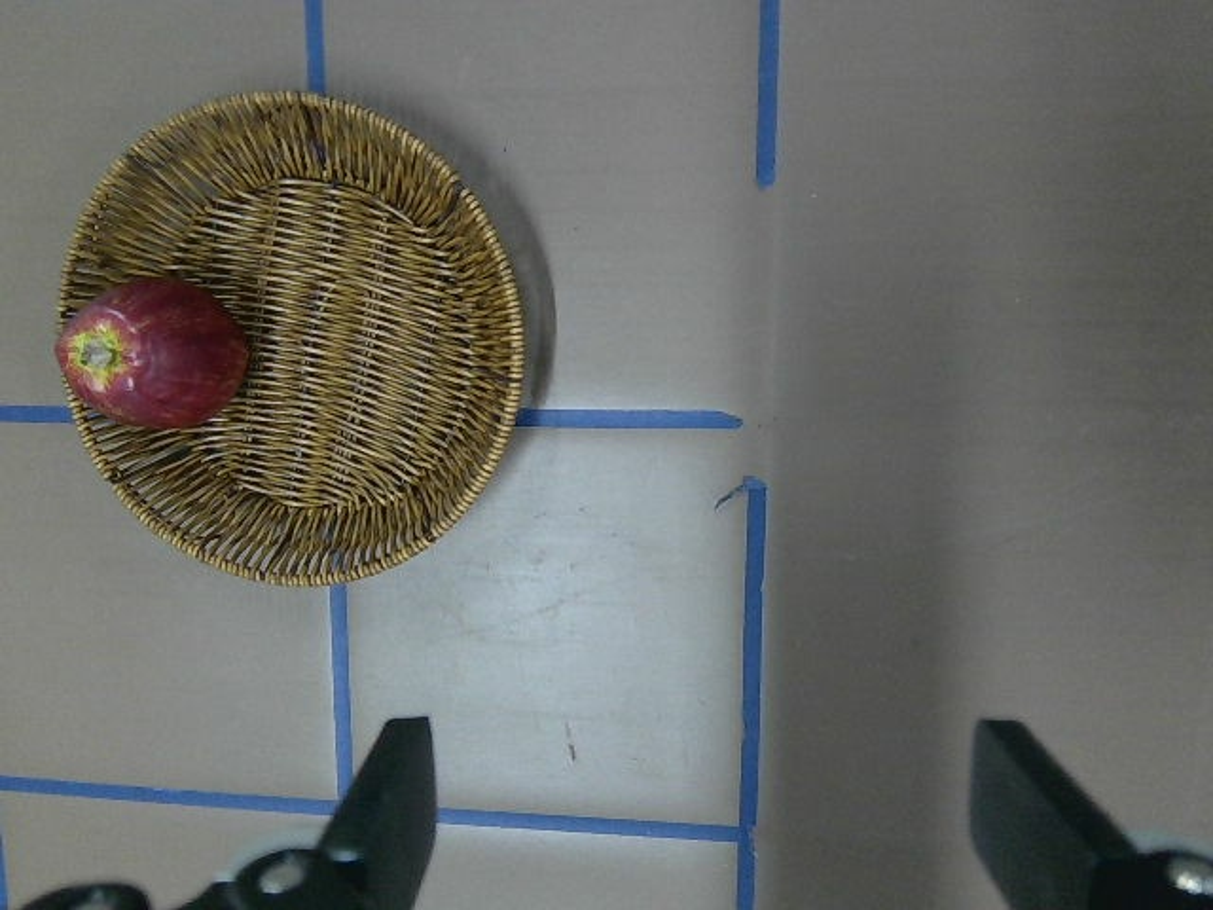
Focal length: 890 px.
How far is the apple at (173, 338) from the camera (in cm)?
42.3
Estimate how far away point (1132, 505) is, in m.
0.456
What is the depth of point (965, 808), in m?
0.490
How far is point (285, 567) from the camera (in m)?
0.475
